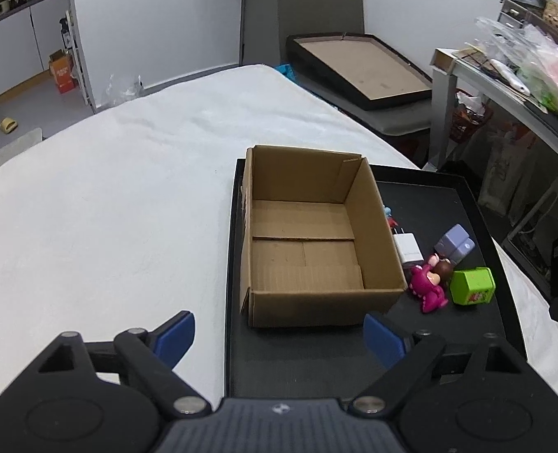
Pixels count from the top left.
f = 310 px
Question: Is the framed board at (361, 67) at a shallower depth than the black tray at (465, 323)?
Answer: No

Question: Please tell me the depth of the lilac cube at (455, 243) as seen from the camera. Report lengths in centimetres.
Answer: Roughly 39.1 centimetres

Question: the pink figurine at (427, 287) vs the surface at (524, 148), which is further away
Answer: The surface at (524, 148)

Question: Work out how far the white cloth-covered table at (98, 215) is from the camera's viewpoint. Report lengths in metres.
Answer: Roughly 0.421 metres

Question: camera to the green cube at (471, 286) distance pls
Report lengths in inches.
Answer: Roughly 13.6 inches

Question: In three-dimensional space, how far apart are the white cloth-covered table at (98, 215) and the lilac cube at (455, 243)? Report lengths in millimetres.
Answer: Roughly 538 millimetres

